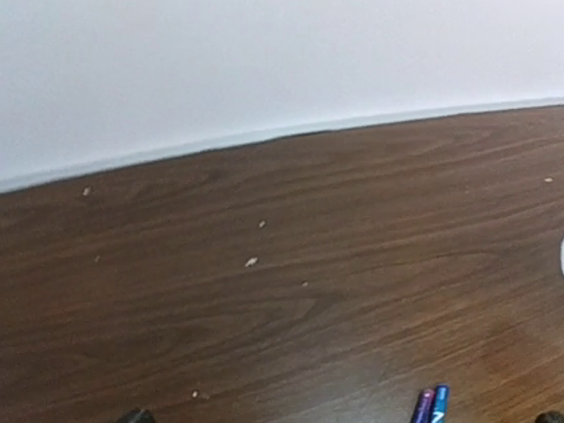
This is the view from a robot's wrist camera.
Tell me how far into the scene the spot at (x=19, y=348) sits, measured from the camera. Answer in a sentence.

The spot at (x=19, y=348) has a depth from the camera of 353 mm.

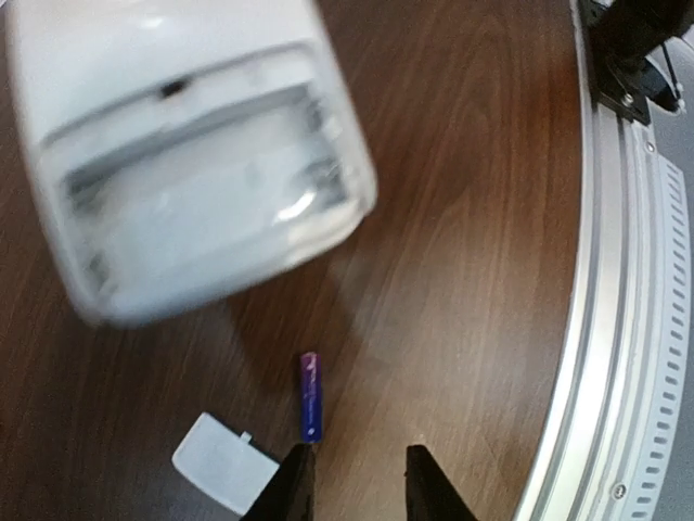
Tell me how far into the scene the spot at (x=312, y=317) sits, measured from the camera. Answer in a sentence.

The spot at (x=312, y=317) has a depth from the camera of 181 mm.

